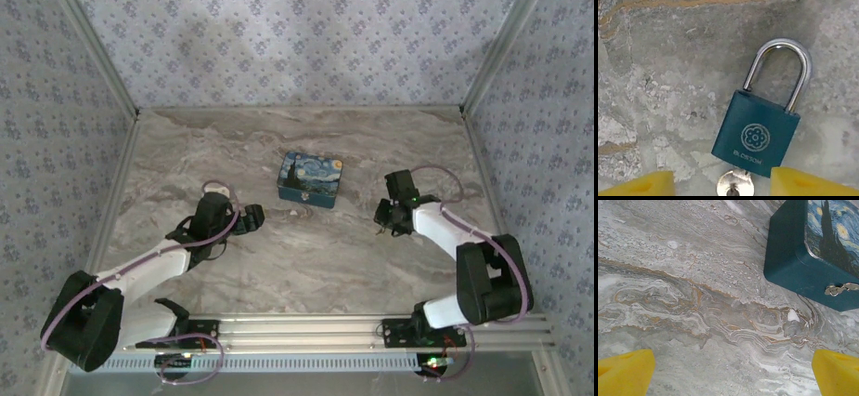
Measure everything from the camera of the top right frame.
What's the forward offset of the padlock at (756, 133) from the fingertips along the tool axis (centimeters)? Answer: 2 cm
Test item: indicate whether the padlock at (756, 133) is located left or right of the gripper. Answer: Right
